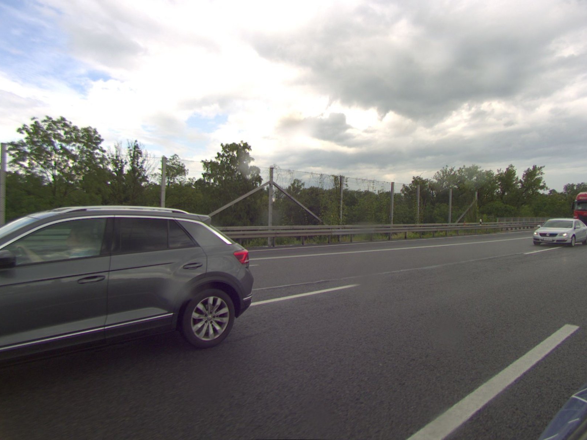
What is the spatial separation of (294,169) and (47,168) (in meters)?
32.7

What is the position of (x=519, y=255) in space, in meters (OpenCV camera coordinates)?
(8.55, 1.27, 13.85)

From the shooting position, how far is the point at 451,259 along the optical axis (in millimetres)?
12287

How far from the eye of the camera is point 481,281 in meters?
8.23

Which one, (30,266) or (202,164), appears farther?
(202,164)

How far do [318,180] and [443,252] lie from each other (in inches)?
392

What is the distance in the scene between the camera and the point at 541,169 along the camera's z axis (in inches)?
2994

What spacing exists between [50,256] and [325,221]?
20.4 m

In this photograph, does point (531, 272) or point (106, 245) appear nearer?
point (106, 245)

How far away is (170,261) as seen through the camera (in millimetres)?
3805

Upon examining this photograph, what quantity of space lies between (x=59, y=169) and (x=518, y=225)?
173 feet

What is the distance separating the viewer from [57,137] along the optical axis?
39.5 meters

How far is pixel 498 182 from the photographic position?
76901 mm

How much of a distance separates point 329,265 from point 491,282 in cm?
421

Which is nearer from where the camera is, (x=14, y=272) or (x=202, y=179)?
(x=14, y=272)

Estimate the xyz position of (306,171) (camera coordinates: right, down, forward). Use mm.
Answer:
(781, -2865, 22069)

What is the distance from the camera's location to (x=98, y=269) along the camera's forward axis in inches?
134

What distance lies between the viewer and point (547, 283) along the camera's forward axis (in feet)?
26.3

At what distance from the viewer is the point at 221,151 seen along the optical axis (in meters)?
58.2

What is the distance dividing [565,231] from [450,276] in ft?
47.0

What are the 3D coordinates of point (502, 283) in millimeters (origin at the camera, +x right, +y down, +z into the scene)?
(4550, 1330, 7990)

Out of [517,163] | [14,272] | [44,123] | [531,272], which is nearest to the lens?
[14,272]

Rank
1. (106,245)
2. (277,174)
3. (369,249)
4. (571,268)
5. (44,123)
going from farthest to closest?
(44,123)
(277,174)
(369,249)
(571,268)
(106,245)
